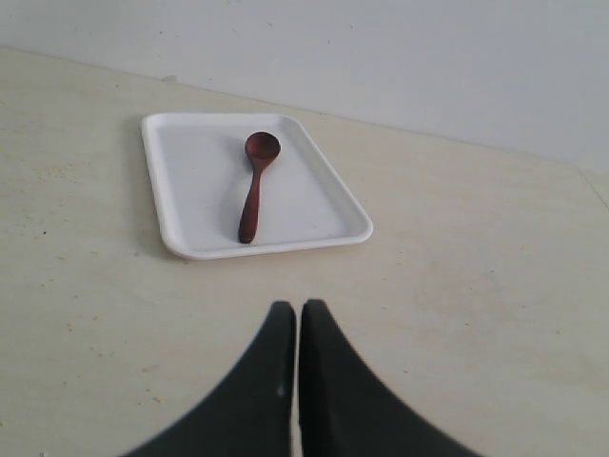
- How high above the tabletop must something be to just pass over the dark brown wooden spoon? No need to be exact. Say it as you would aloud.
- one inch
